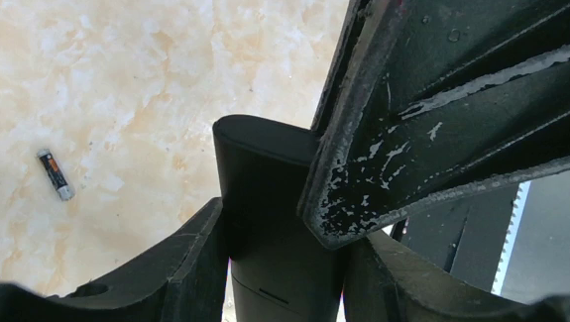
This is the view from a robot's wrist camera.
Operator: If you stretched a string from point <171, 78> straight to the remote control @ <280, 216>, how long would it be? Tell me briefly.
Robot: Close to 11.6 inches.
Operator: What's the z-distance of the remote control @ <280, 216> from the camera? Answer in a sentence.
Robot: It's about 4.6 inches away.
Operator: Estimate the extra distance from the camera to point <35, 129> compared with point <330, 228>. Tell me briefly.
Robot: 9.1 inches.
